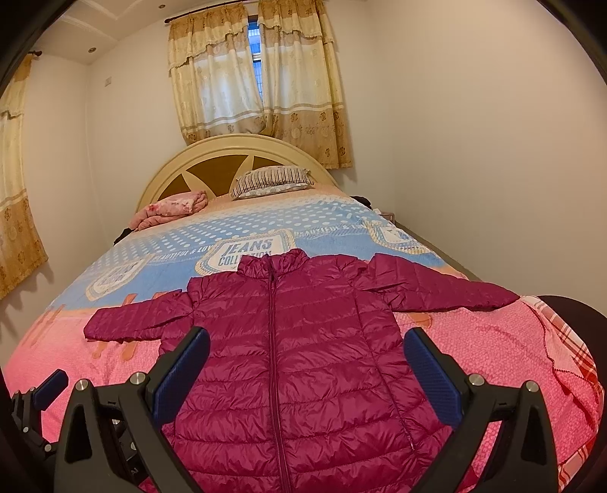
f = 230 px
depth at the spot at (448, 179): 1.32 meters.
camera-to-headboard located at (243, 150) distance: 1.73 meters.
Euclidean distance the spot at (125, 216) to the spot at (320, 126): 2.04 meters.
